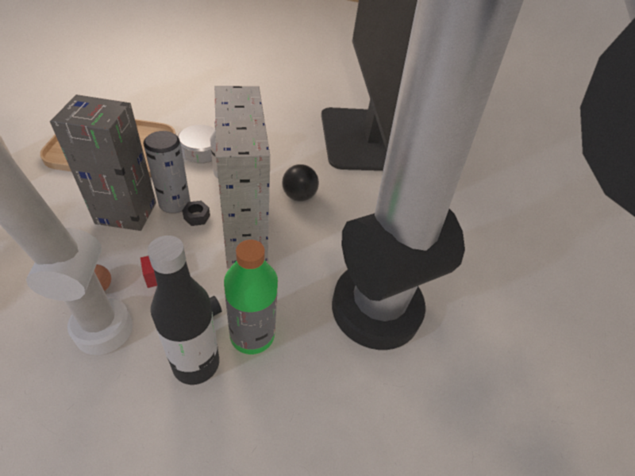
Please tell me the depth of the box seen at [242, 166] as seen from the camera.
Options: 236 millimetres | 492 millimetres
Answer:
492 millimetres
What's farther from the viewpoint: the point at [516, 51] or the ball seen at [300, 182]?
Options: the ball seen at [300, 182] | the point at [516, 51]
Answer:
the point at [516, 51]
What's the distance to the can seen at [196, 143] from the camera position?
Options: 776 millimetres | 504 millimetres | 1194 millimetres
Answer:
776 millimetres
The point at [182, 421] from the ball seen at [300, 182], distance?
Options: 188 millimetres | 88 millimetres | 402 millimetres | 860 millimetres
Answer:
402 millimetres
